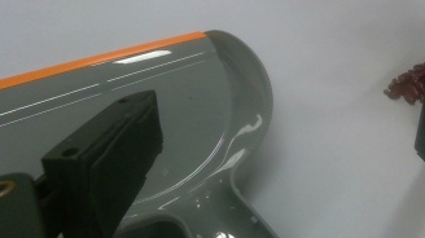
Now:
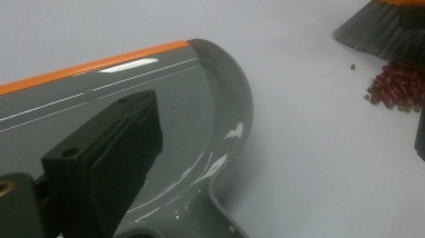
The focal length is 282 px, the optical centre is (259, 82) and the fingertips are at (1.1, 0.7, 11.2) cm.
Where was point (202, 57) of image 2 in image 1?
[220, 48]
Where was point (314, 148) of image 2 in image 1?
[333, 141]
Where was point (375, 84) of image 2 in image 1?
[395, 79]
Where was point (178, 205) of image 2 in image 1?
[198, 194]
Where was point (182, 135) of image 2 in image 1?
[199, 125]
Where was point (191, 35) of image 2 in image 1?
[209, 26]
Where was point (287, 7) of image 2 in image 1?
out of view
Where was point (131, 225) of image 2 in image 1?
[154, 212]
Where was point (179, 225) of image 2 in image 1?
[200, 213]
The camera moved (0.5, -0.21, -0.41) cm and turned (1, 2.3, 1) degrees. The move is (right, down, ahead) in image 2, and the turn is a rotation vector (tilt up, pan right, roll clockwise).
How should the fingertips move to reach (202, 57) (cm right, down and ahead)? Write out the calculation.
Match in image 1: (220, 48)
Lens distortion: small
Without the rotation = (220, 48) rotated by (-1, -2.3, -1) degrees = (208, 54)
Parallax in x = 208 − 202 = 6 px, too small to triangulate
Depth ≈ 22.9 cm
Right of the camera = (x − centre x) × depth ÷ focal length = (202 − 259) × 22.9 ÷ 282 = -4.6 cm
Down from the camera = (y − centre y) × depth ÷ focal length = (57 − 82) × 22.9 ÷ 282 = -2.0 cm
From the fingertips = (right, down, depth) − fingertips = (-4.6, -2.0, 22.9) − (1.1, 0.7, 11.2) = (-5.7, -2.7, 11.7) cm
Between the fingers? no
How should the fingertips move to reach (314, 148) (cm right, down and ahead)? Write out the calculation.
Match in image 1: (333, 141)
Lens distortion: small
Without the rotation = (333, 141) rotated by (-1, -2.3, -1) degrees = (322, 144)
Parallax in x = 322 − 314 = 8 px, too small to triangulate
Depth ≈ 19.4 cm
Right of the camera = (x − centre x) × depth ÷ focal length = (314 − 259) × 19.4 ÷ 282 = 3.8 cm
Down from the camera = (y − centre y) × depth ÷ focal length = (148 − 82) × 19.4 ÷ 282 = 4.5 cm
From the fingertips = (right, down, depth) − fingertips = (3.8, 4.5, 19.4) − (1.1, 0.7, 11.2) = (2.7, 3.8, 8.2) cm
Between the fingers? no
